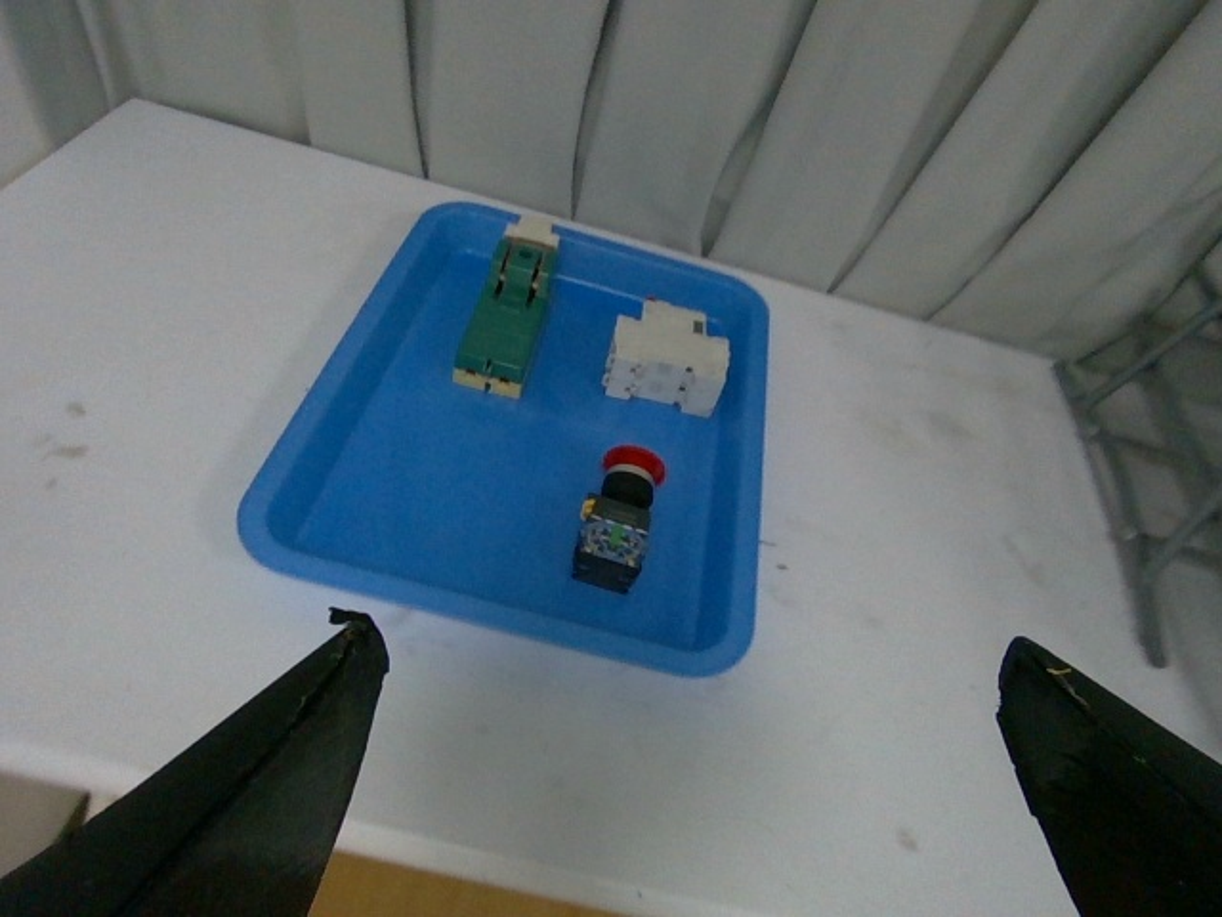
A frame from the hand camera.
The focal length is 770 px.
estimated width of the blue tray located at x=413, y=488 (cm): 25.5
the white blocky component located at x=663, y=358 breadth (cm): 7.3
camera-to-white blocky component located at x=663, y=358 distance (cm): 47.5
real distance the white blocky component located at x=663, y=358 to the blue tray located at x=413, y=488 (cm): 17.1
